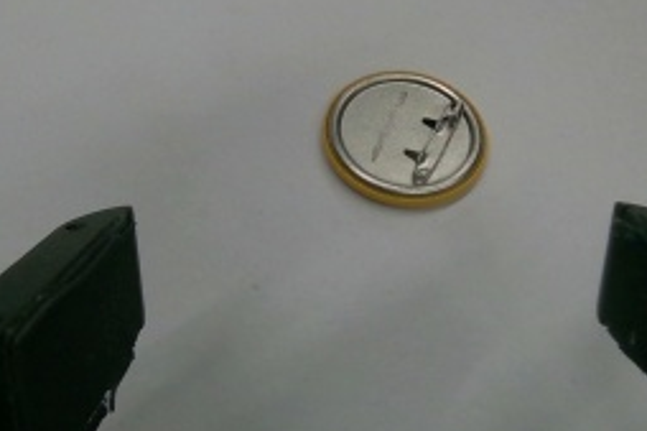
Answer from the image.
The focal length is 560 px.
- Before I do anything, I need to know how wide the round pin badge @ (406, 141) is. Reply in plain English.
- The width of the round pin badge @ (406, 141) is 4.3 centimetres.
